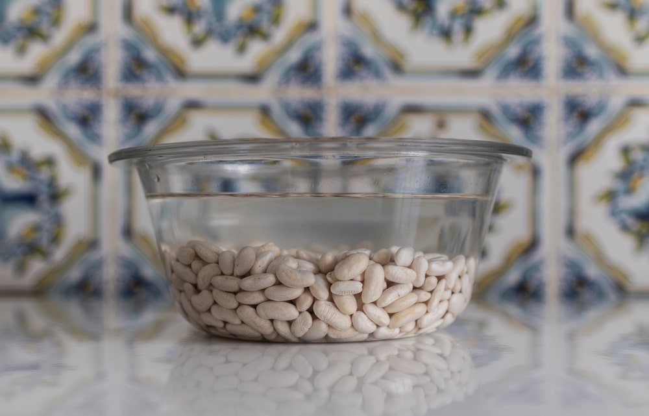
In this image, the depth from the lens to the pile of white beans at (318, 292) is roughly 47.8 cm.
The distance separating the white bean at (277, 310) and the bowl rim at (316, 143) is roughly 7.2 cm.
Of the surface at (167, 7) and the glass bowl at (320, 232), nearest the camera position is the glass bowl at (320, 232).
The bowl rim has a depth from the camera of 47.4 cm.
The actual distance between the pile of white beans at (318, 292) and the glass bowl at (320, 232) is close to 2.9 cm.
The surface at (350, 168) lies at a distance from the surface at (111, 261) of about 25.1 cm.
